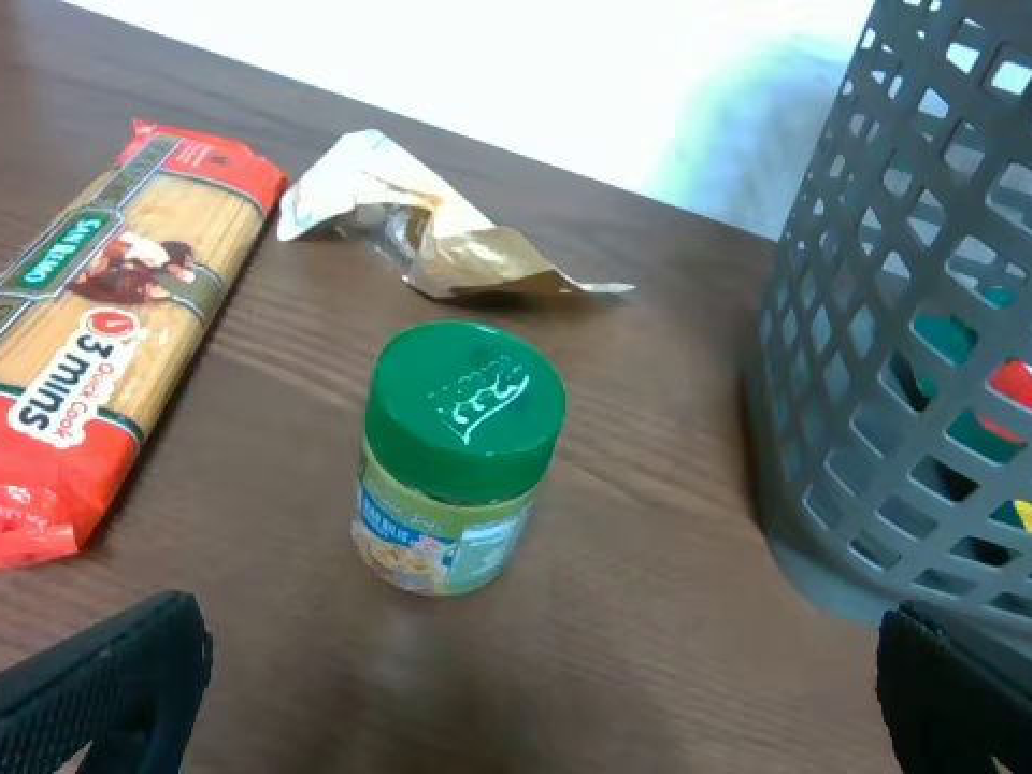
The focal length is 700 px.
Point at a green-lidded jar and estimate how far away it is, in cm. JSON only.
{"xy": [467, 394], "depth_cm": 22.7}
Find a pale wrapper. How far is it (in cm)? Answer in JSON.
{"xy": [368, 190], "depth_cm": 40.7}
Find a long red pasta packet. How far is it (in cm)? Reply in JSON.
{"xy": [1, 431], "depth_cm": 23.3}
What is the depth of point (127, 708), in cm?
8.0
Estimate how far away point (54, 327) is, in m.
0.274
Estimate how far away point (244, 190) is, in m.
0.398
